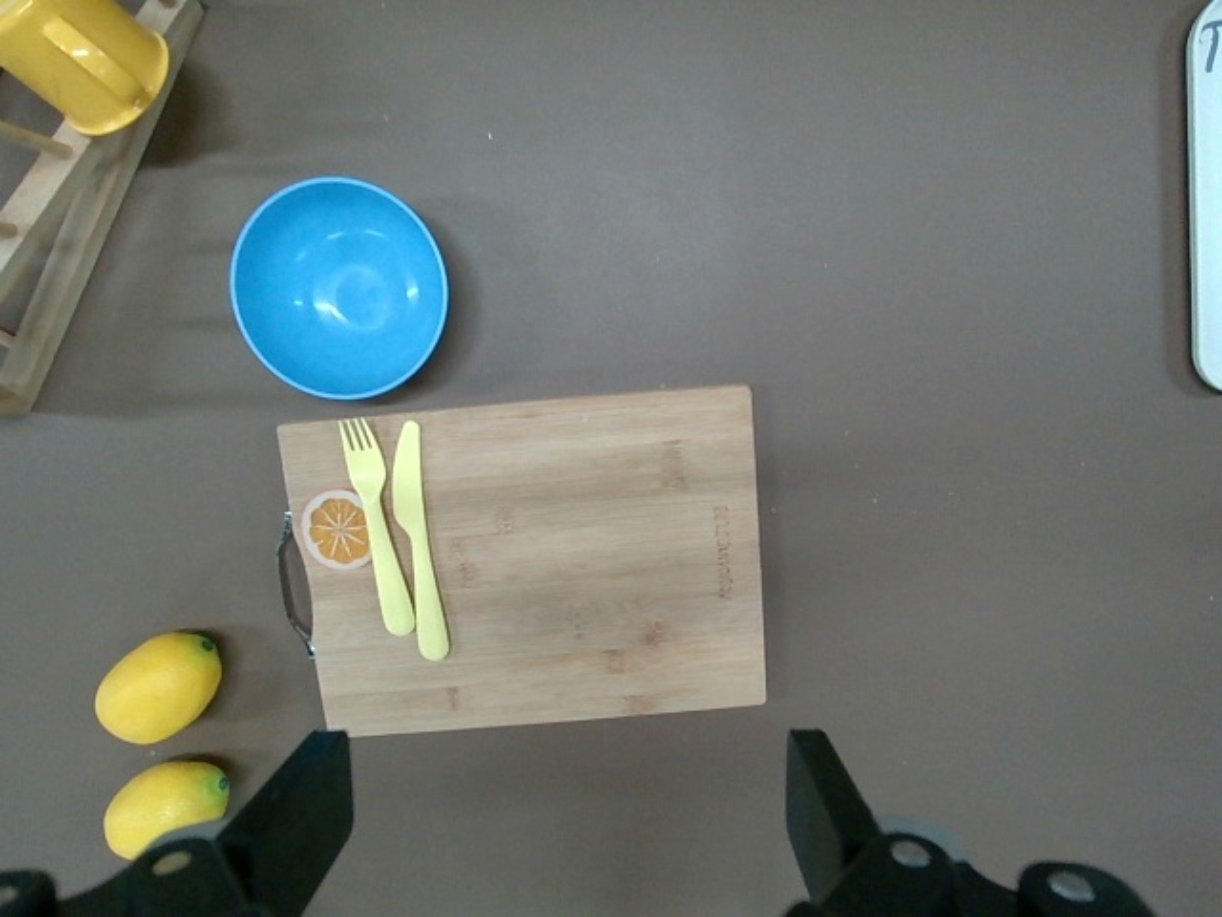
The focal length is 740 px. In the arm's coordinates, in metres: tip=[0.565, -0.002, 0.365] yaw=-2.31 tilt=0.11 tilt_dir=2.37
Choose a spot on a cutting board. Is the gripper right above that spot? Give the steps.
Cutting board: pixel (596, 520)
Spot straight below the gripper: (603, 453)
Gap right in the image ≈ -0.006 m
Gap up in the image ≈ -0.049 m
Image right, in the arm's axes = (cos(yaw), sin(yaw)) = (cos(-2.31), sin(-2.31)) = (-0.674, -0.739)
Image up, in the arm's axes = (-sin(yaw), cos(yaw)) = (0.739, -0.674)
Move = gap right × image right + gap up × image up = -0.006 × (-0.674, -0.739) + (-0.049) × (0.739, -0.674) = (-0.032, 0.037) m
New position = tip + move = (0.565, -0.002) + (-0.032, 0.037) = (0.533, 0.035) m
Distance to move = √((-0.032)² + 0.037²) = 0.049 m
Lined up (within 0.02 m)? 0.049 ≥ 0.02, so no
